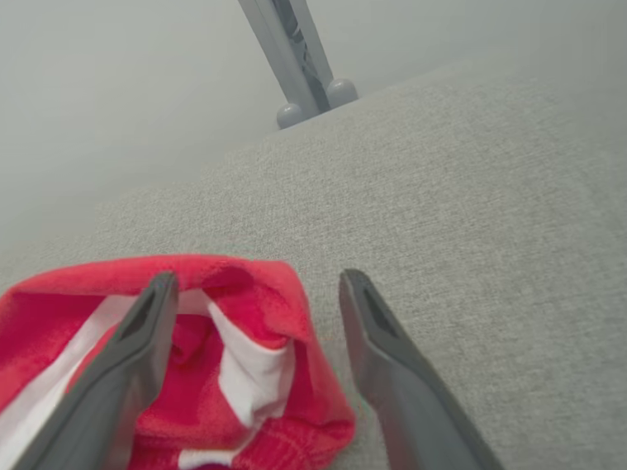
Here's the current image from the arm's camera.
Work out how far the point at column 234, row 351 is from the camera's viewpoint. Answer in inches.

About 4.3 inches.

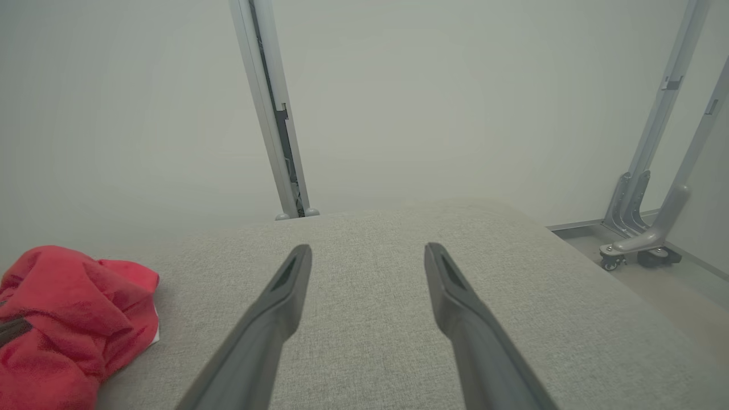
Work out how far the point at column 613, row 394 is from the camera's viewpoint. Answer in inches.

About 6.8 inches.

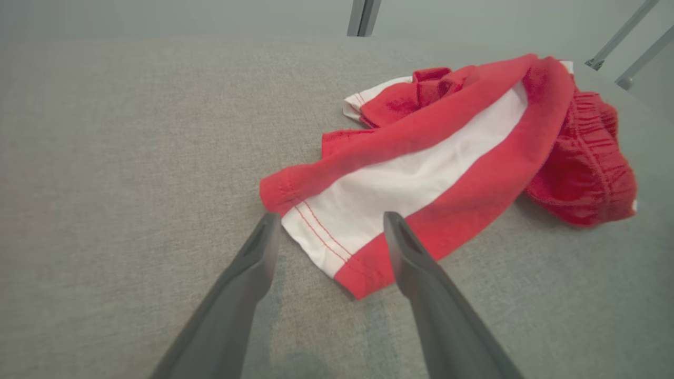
Work out how far the point at column 396, row 189 is from the camera's viewpoint. Answer in inches.

About 5.5 inches.

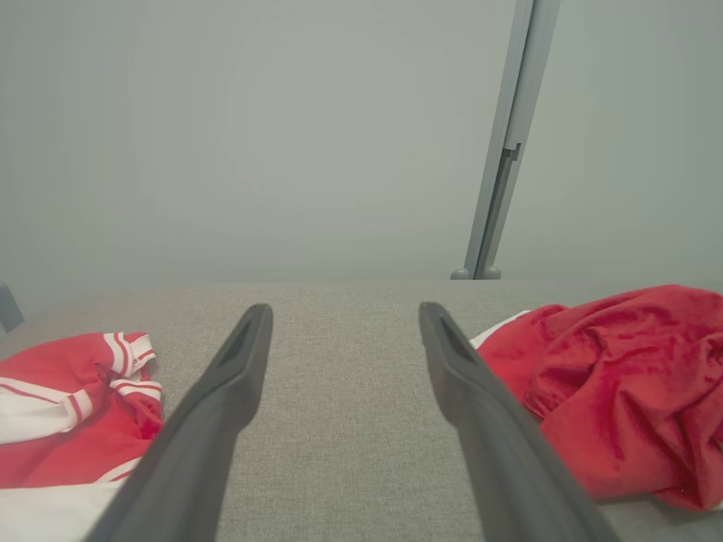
Work out how far the point at column 486, row 150 is from the camera's viewpoint. Answer in inches.

About 27.9 inches.

